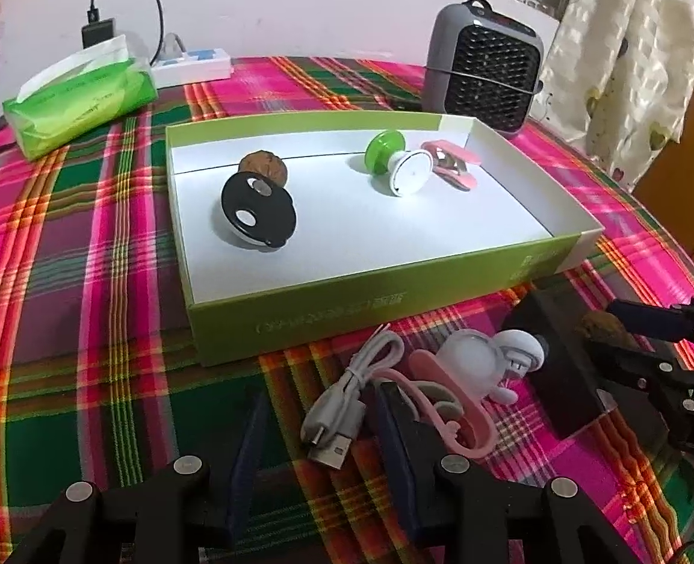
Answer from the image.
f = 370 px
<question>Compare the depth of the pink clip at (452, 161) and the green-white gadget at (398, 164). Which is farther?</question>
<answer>the pink clip</answer>
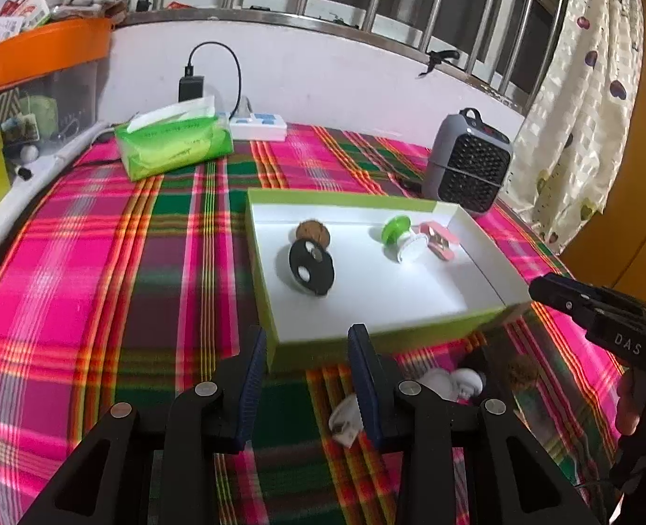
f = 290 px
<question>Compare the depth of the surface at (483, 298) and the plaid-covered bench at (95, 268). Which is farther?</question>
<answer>the surface at (483, 298)</answer>
